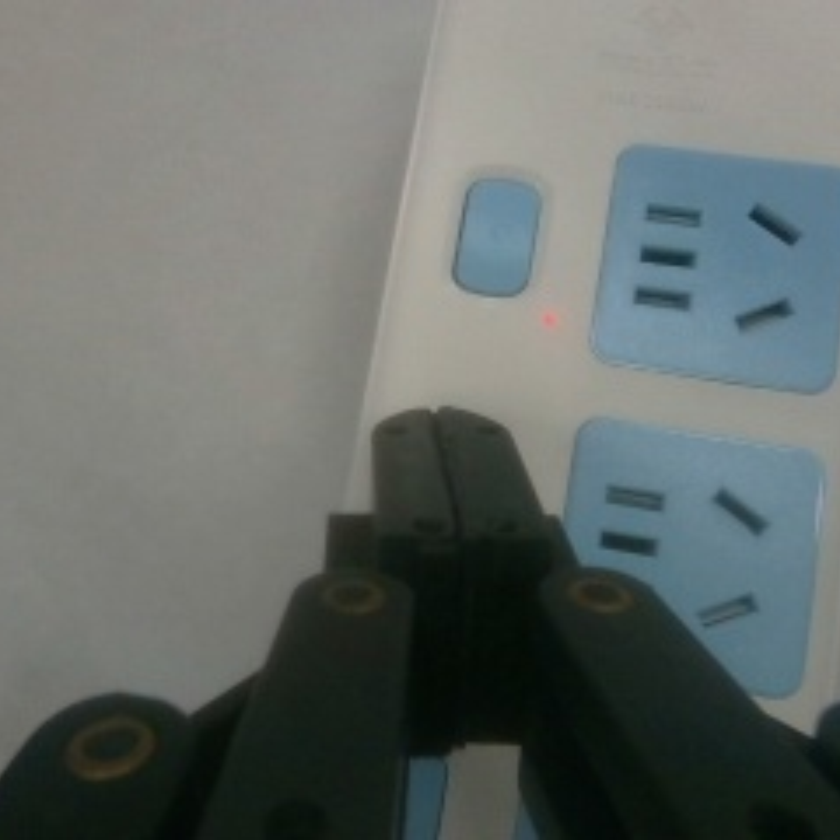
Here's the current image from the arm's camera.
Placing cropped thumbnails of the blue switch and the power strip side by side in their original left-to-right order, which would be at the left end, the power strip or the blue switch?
The blue switch

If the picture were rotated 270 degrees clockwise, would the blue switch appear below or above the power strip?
Below

